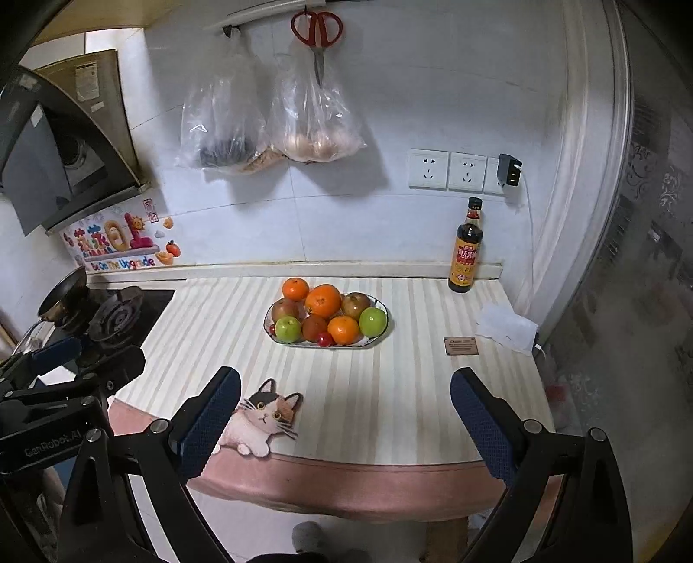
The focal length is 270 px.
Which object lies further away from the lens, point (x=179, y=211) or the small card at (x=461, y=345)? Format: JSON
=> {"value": "point (x=179, y=211)"}
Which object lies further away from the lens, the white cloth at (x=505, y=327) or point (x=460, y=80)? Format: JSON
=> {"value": "white cloth at (x=505, y=327)"}
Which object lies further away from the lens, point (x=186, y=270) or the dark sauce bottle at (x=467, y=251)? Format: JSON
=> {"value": "point (x=186, y=270)"}
